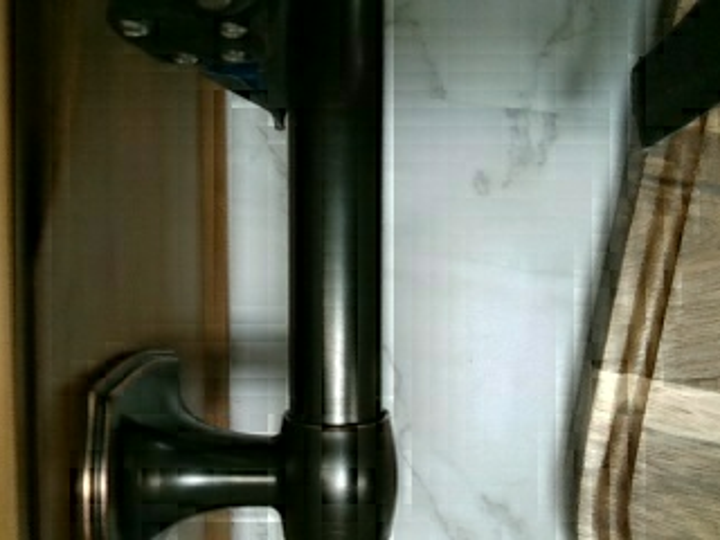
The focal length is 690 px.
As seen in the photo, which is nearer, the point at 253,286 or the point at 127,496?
the point at 127,496

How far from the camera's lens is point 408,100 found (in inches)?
8.91

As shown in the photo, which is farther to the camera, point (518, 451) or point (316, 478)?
point (518, 451)

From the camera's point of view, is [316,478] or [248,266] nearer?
[316,478]

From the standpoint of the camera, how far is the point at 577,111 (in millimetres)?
221

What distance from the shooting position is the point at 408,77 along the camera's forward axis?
0.741 ft

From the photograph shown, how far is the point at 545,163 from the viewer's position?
0.22 metres

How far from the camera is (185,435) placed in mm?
155

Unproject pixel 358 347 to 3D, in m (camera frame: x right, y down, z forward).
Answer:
(0.000, 0.017, 0.152)

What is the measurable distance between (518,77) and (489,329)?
0.265ft

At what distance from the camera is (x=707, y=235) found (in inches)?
8.11

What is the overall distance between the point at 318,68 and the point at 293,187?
0.03 m

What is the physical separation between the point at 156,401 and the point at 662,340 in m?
0.14

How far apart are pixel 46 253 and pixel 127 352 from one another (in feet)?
0.14

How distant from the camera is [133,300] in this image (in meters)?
0.16

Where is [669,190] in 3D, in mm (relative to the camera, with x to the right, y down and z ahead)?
(89, -23, 206)

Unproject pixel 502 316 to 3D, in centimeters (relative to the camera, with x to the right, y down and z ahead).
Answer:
(4.6, 1.5, 22.7)

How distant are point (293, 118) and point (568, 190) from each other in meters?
0.11

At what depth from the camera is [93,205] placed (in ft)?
0.46

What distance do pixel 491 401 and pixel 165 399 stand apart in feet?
0.37

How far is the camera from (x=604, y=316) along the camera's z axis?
21.4 centimetres
